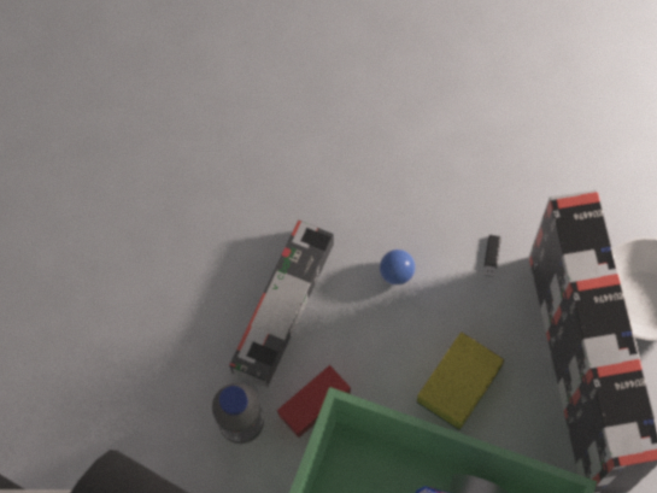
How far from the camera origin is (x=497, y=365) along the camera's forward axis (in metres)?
1.553

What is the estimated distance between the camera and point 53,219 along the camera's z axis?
1.658 meters

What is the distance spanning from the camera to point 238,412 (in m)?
1.465

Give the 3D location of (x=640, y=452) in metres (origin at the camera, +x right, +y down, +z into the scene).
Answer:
(0.314, 0.208, 1.351)

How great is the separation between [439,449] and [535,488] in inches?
4.70

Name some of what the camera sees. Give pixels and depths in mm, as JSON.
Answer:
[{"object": "plug", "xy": [492, 254], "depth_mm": 1622}, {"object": "box", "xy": [282, 304], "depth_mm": 1576}, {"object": "block", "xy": [310, 400], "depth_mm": 1545}]

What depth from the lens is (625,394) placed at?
1.372 meters

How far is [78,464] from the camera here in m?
1.554

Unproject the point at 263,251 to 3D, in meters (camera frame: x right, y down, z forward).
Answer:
(-0.078, 0.006, 1.638)

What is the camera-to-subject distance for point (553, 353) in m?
1.565

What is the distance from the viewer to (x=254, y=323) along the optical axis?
5.147ft

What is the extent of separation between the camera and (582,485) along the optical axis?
141.3 centimetres
